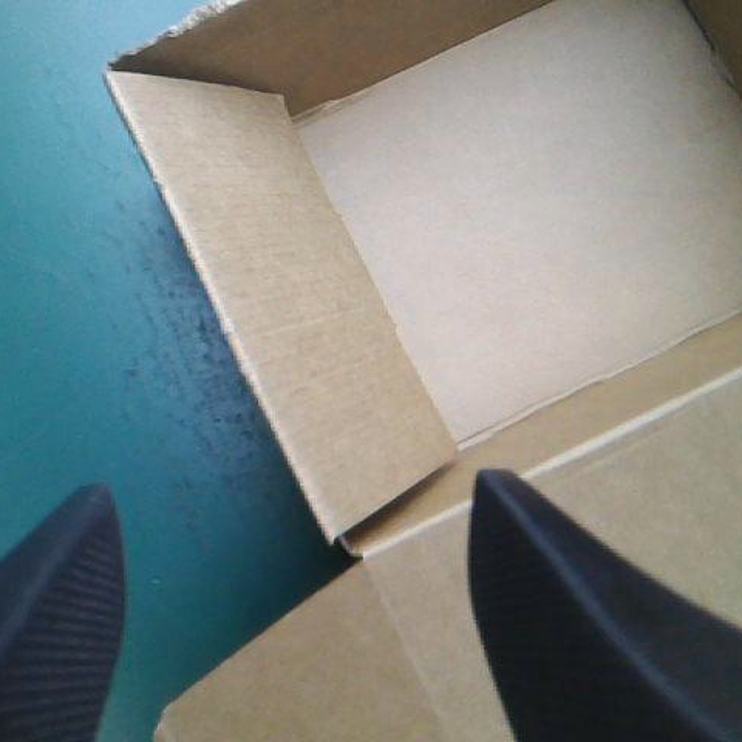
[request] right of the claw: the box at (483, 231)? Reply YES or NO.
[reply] YES.
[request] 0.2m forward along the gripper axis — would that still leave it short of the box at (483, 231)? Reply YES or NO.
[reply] YES.
